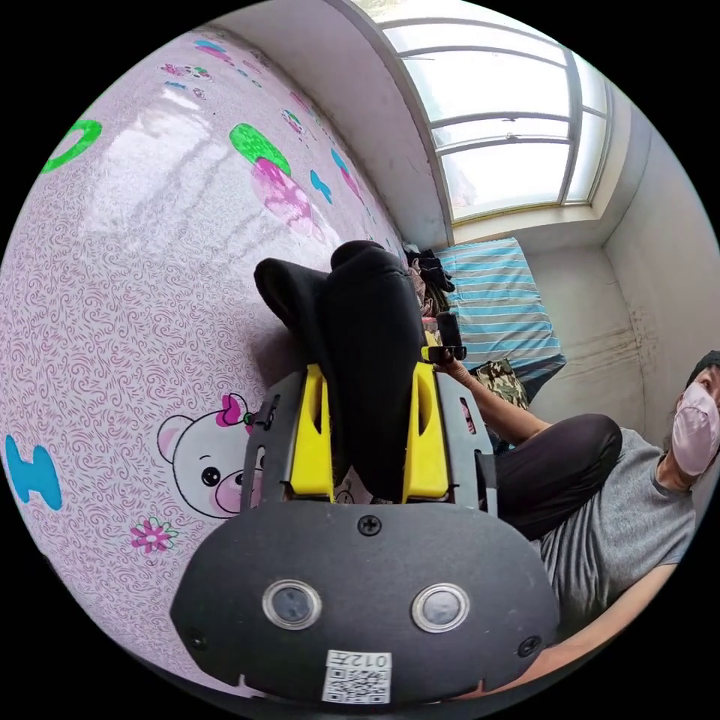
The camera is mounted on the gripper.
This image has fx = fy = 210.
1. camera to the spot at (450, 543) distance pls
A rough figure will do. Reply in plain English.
Relative to the camera, the spot at (450, 543) sits at a depth of 4 cm.
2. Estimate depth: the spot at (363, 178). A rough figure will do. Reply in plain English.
From the viewpoint of this photo, the spot at (363, 178) is 99 cm away.
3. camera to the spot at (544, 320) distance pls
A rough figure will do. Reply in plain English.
The distance between the lens and the spot at (544, 320) is 144 cm.
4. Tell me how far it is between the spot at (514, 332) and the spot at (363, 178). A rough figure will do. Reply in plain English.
From the spot at (514, 332) to the spot at (363, 178) it is 166 cm.
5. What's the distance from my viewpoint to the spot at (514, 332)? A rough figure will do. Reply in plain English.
The depth of the spot at (514, 332) is 154 cm.
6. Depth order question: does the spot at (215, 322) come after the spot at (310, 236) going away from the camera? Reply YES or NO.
NO
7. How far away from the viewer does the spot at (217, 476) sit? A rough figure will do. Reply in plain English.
The distance from the camera to the spot at (217, 476) is 12 cm.
